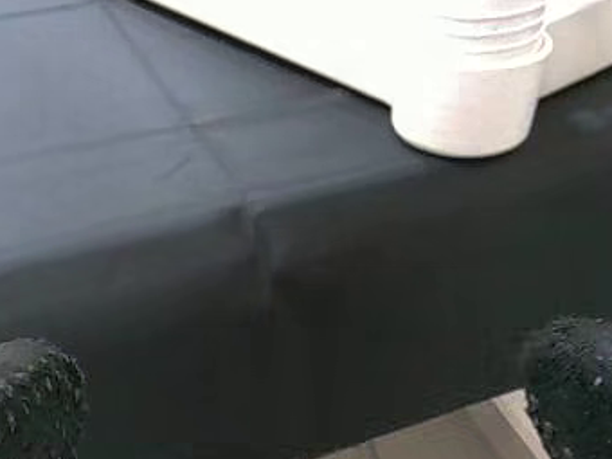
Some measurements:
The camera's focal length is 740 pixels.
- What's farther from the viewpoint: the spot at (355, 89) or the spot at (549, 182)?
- the spot at (355, 89)
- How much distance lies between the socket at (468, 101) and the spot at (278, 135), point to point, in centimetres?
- 7.5 centimetres
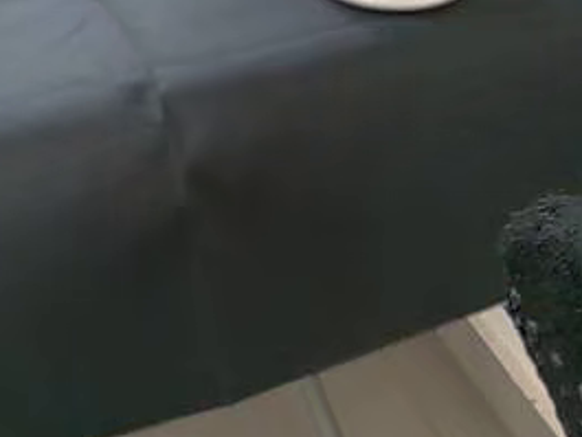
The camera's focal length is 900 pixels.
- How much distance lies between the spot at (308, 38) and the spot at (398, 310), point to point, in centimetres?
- 8.9 centimetres
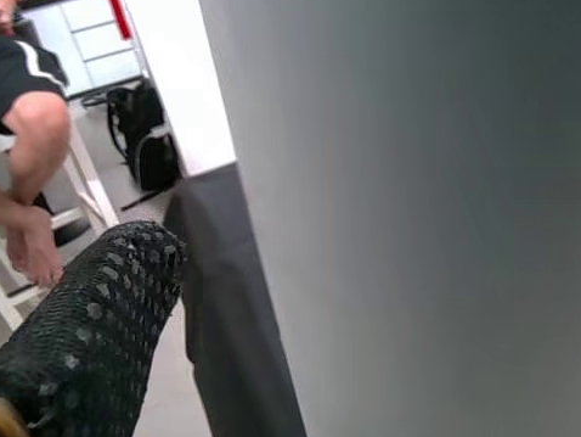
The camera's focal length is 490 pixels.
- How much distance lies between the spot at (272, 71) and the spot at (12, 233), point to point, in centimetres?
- 115.6 centimetres
